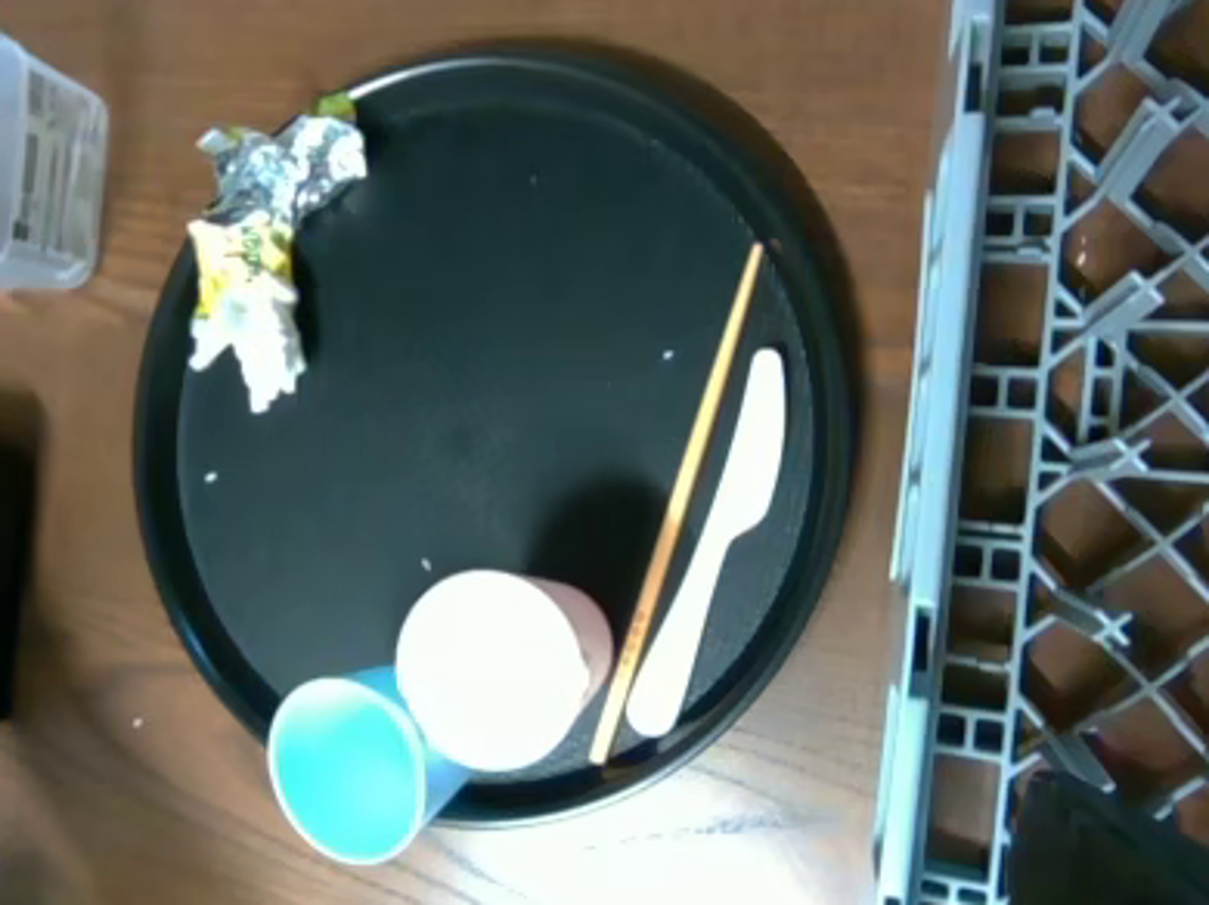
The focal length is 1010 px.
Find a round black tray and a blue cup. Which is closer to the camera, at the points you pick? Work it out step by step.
Round black tray: pixel (519, 268), depth ~ 47.7 cm
Blue cup: pixel (367, 782), depth ~ 42.5 cm
Depths: 42.5 < 47.7
Closer: blue cup
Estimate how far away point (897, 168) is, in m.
0.42
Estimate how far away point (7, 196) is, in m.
0.50
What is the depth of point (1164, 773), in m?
0.38
